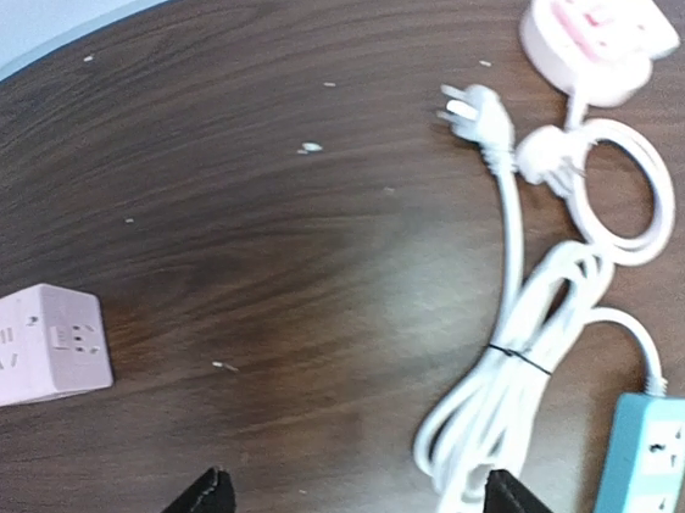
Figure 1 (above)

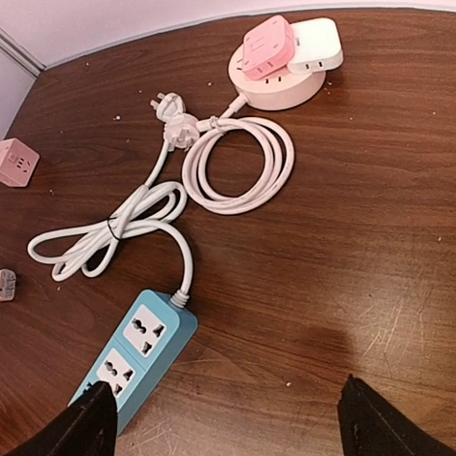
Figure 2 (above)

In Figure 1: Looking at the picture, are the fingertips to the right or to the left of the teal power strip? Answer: Left
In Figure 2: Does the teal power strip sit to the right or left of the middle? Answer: Left
